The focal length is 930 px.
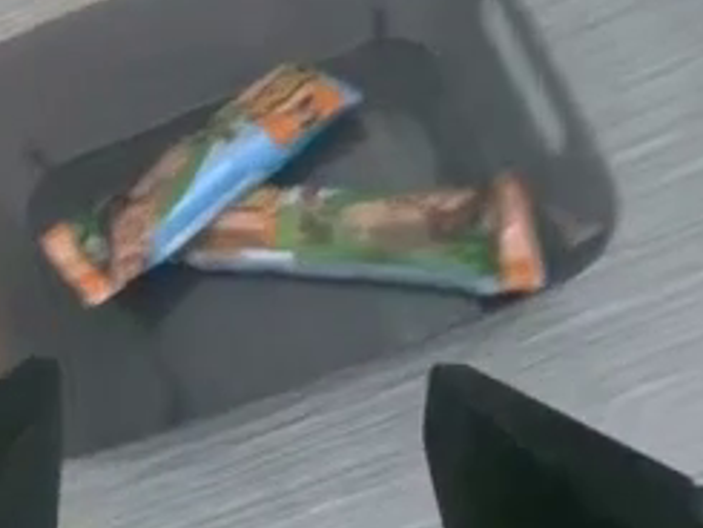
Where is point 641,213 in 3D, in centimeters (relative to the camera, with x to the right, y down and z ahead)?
(9.9, -1.8, 34.9)

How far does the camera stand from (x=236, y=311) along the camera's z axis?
1.136ft

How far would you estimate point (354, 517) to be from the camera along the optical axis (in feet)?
1.068

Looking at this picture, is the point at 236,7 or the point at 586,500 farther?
the point at 236,7

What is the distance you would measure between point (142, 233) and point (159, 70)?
2.38 inches

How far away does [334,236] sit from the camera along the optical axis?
1.087ft

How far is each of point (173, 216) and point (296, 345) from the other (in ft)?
0.215

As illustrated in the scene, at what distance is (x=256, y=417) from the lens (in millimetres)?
337

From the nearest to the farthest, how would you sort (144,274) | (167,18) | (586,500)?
(586,500), (167,18), (144,274)

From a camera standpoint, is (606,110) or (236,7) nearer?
(236,7)

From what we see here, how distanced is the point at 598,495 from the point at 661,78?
12.26 inches

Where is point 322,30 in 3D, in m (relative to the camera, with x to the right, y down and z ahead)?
(-0.012, -0.087, 0.349)

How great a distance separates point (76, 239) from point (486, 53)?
0.170m

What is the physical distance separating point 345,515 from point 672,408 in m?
0.113

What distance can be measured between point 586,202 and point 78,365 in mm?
195

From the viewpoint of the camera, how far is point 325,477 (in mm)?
330

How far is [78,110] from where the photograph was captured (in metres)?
0.333

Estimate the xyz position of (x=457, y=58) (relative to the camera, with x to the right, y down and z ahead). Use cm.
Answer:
(3.8, -7.8, 36.7)

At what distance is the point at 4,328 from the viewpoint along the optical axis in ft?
1.014

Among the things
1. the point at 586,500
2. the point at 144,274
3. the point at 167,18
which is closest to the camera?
the point at 586,500

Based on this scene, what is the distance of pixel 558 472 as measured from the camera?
0.271 feet

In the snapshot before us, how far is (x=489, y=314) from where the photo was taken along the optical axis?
0.338 metres
